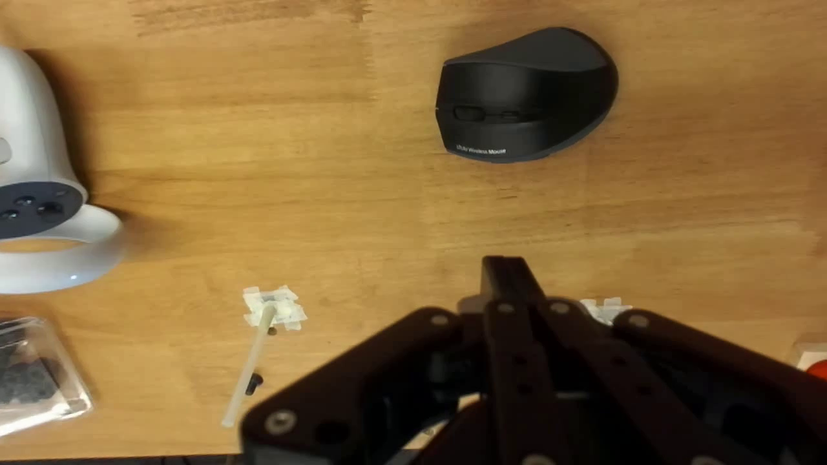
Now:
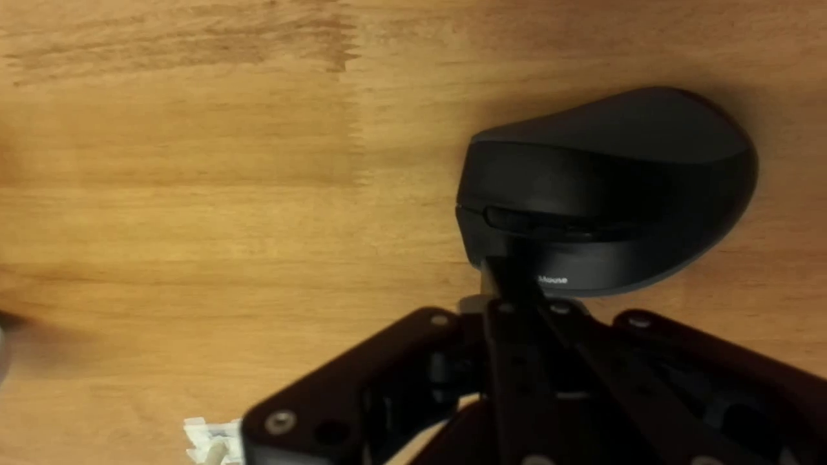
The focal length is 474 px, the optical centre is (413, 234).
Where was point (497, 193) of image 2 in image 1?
[461, 96]
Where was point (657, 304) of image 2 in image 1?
[570, 177]
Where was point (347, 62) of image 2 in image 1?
[364, 15]
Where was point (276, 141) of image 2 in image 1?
[317, 71]
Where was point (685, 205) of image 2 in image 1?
[571, 96]
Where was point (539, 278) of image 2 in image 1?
[488, 149]
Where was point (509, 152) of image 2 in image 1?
[467, 68]
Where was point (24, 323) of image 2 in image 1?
[128, 216]
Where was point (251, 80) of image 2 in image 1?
[300, 29]
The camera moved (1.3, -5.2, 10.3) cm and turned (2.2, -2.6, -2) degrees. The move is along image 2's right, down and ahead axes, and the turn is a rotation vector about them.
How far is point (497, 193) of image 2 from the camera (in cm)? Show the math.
Same point in image 1: (461, 96)
Lens distortion: small
Without the rotation = (461, 96) rotated by (-2.2, 2.6, 2) degrees = (487, 117)
Shift in y = 117 − 193 = -76 px
Pixels from centre = 117 − 234 = -117 px
Depth = (focal length × move down − pixels from centre × move ahead) ÷ shift = (474 × (-5.2) − (-117) × 10.3) ÷ (-76) = (-2464.8 − (-1205.1)) ÷ (-76) = -1259.7 ÷ (-76) = 16.6 cm
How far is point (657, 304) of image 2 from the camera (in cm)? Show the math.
Same point in image 1: (570, 177)
Lens distortion: small
Without the rotation = (570, 177) rotated by (-2.2, 2.6, 2) degrees = (595, 201)
Shift in y = 201 − 304 = -103 px
Pixels from centre = 201 − 234 = -33 px
Depth = (focal length × move down − pixels from centre × move ahead) ÷ shift = (474 × (-5.2) − (-33) × 10.3) ÷ (-103) = (-2464.8 − (-339.9)) ÷ (-103) = -2124.9 ÷ (-103) = 20.6 cm
